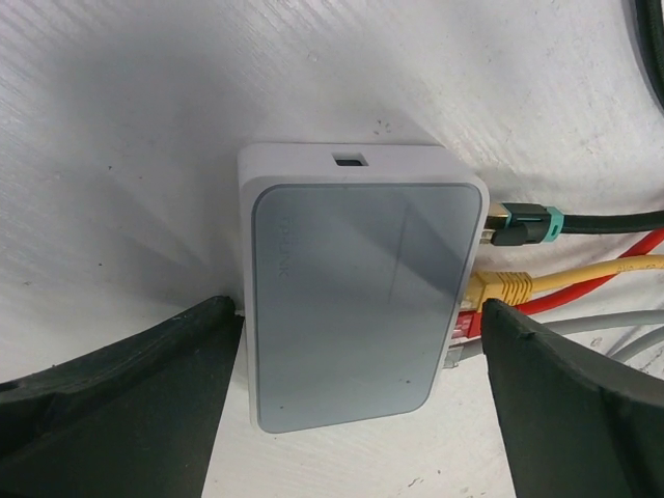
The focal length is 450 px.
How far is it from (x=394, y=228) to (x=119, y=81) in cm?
7.5

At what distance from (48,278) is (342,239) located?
0.285ft

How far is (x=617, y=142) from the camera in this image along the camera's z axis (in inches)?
6.10

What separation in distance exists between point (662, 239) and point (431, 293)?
0.413ft

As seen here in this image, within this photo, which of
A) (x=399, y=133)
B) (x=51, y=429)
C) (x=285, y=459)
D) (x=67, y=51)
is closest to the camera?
(x=51, y=429)

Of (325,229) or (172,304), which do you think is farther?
(172,304)

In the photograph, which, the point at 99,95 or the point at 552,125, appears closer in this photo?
the point at 99,95

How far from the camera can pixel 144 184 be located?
4.97 inches

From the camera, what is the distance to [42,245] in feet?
0.424

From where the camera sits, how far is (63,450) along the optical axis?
70mm

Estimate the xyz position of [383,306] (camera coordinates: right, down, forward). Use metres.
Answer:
(0.016, 0.017, 0.132)

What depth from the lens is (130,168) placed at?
0.123 m

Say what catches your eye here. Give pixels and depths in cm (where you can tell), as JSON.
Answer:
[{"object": "black plug", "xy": [521, 224], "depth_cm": 14.8}, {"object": "yellow plug", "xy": [500, 285], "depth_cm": 15.8}, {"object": "switch", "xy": [350, 301], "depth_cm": 12.8}, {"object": "red plug", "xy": [466, 325]}, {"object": "grey plug", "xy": [449, 358]}]

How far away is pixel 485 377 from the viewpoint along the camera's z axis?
0.706 feet

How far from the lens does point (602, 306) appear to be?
208 mm

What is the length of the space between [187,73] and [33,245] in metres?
0.064

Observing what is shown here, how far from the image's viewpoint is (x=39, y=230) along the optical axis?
0.127 m

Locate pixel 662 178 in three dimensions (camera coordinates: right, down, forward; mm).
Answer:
(135, -29, 170)
